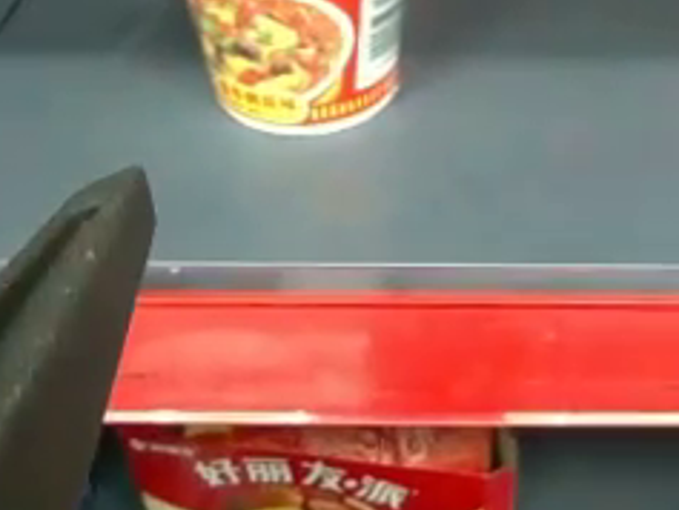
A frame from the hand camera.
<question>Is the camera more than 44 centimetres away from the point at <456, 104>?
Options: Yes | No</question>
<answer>No</answer>
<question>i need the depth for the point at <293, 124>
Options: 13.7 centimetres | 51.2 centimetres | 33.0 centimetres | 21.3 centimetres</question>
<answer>33.0 centimetres</answer>
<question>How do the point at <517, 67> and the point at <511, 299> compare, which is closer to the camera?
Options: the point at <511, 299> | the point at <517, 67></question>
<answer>the point at <511, 299></answer>
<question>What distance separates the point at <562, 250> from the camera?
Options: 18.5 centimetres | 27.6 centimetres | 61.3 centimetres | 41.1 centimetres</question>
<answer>27.6 centimetres</answer>
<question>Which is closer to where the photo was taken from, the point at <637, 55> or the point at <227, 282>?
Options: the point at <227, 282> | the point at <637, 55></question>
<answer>the point at <227, 282></answer>
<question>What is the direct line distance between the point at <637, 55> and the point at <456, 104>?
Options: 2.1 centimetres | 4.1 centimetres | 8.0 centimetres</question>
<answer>8.0 centimetres</answer>
